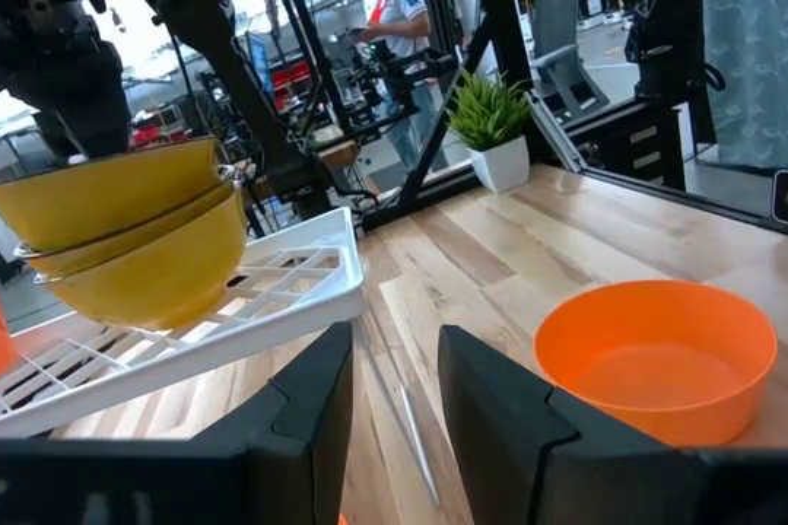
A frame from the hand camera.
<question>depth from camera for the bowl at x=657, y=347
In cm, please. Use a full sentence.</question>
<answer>From where the picture was taken, the bowl at x=657, y=347 is about 31.4 centimetres away.</answer>
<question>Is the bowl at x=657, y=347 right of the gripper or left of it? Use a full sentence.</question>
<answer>The side of the gripper that the bowl at x=657, y=347 is on is the right.</answer>
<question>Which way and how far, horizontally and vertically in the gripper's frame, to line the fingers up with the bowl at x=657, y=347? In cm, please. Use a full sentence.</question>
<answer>The alignment correction needed for the bowl at x=657, y=347 in the tool frame is 18.7 centimetres right and 10.2 centimetres down.</answer>
